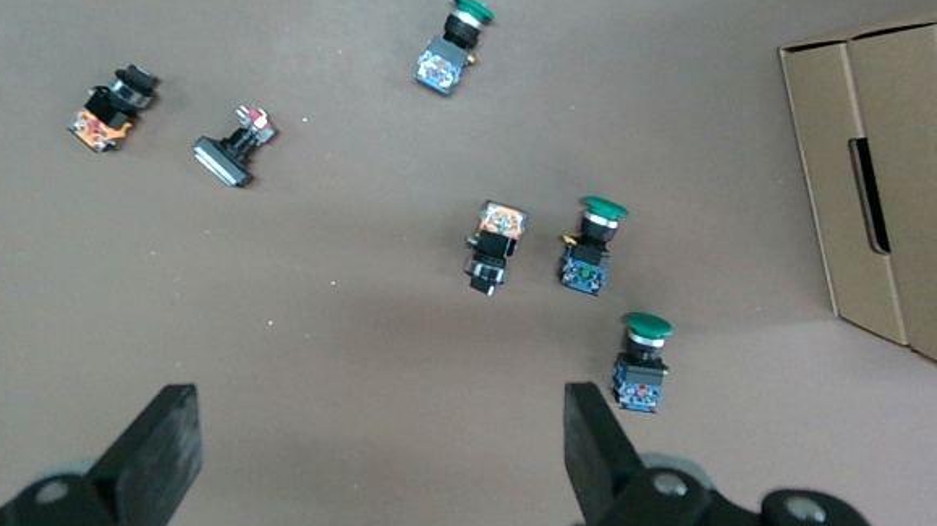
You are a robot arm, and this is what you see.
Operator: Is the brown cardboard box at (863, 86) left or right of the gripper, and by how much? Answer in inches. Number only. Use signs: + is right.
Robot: 12.6
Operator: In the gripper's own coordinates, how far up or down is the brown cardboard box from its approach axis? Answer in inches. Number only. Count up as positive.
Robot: 3.6
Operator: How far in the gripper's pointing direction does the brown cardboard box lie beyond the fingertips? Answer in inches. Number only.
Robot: 11.0
